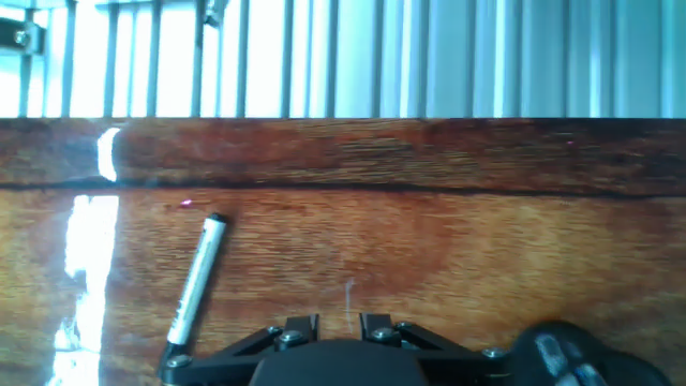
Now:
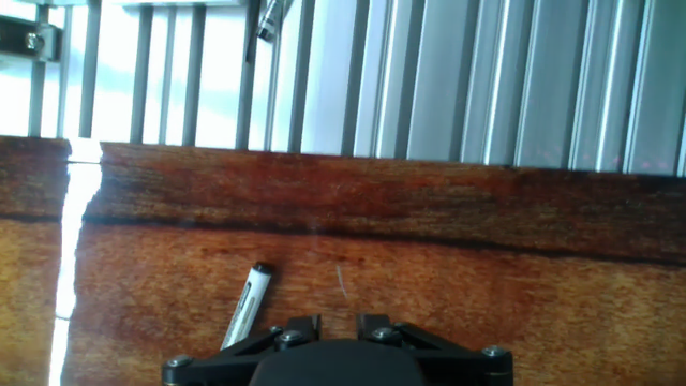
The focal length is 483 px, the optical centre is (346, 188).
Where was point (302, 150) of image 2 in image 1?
[247, 115]
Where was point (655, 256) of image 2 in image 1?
[555, 188]
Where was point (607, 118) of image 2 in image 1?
[503, 73]
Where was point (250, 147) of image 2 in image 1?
[203, 116]
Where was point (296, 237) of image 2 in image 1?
[245, 191]
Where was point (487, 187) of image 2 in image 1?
[405, 137]
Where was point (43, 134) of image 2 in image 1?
[30, 115]
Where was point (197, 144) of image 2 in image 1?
[158, 115]
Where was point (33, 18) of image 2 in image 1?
[21, 20]
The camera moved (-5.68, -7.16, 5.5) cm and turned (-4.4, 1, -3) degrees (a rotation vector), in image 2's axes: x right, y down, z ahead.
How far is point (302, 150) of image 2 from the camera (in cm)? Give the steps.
Match in image 1: (247, 115)
Lens distortion: small
Without the rotation = (247, 115) rotated by (4.4, -1, 3) degrees = (242, 71)
Shift in y = 71 - 150 = -79 px
Pixels from centre = 71 - 188 = -117 px
Depth = (focal length * move down - pixels from centre * move ahead) / shift = (483 * (-7.16) - (-117) * 5.5) / (-79) = (-3458.28 - (-643.5)) / (-79) = -2814.78 / (-79) = 35.6 cm
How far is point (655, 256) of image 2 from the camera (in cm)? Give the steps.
Match in image 1: (555, 188)
Lens distortion: small
Without the rotation = (555, 188) rotated by (4.4, -1, 3) degrees = (546, 162)
Shift in x = 546 - 655 = -109 px
Pixels from centre = 546 - 346 = 200 px
Depth = (focal length * move right - pixels from centre * move ahead) / shift = (483 * (-5.68) - 200 * 5.5) / (-109) = (-2743.44 - 1100) / (-109) = -3843.44 / (-109) = 35.3 cm
